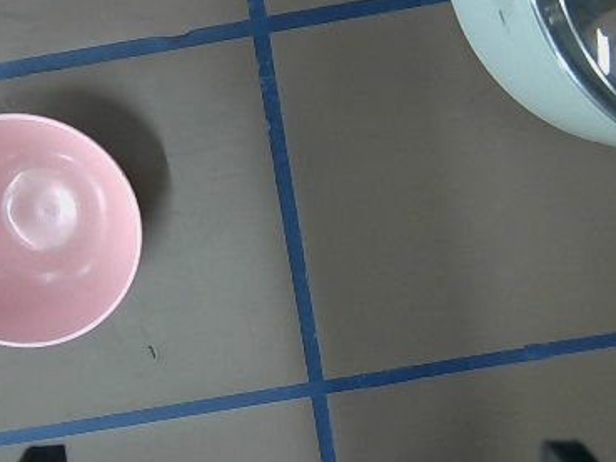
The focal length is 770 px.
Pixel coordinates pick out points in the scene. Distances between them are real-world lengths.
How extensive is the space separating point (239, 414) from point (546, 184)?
24.6 cm

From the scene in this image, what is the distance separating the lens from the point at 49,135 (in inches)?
16.67

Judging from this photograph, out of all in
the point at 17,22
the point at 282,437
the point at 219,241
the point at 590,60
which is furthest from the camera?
the point at 282,437

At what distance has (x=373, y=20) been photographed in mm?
455

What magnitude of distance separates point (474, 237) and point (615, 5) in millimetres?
157

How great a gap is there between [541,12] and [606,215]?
0.202 metres

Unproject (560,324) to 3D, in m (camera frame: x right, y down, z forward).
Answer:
(0.161, 0.060, 0.518)

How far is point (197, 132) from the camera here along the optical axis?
18.30 inches

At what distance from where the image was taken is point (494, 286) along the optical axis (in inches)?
19.98

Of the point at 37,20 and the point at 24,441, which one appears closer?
the point at 37,20

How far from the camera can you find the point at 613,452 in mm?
547

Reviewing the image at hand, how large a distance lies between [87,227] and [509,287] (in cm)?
26.9

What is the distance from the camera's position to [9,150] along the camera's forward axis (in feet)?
1.429

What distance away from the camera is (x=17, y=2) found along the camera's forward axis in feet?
1.425

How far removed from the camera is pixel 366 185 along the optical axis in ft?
1.583

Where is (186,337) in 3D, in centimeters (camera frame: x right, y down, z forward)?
(-7.9, 6.9, 50.0)

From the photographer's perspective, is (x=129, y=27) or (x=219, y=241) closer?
(x=129, y=27)

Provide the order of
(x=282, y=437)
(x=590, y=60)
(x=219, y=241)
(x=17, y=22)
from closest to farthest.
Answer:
(x=590, y=60), (x=17, y=22), (x=219, y=241), (x=282, y=437)

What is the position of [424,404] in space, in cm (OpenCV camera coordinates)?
(7.6, 11.4, 52.7)

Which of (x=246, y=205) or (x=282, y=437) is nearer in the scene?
(x=246, y=205)

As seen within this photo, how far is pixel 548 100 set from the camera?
1.318 feet

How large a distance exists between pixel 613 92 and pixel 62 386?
0.370 meters

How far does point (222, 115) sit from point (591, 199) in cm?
23.5
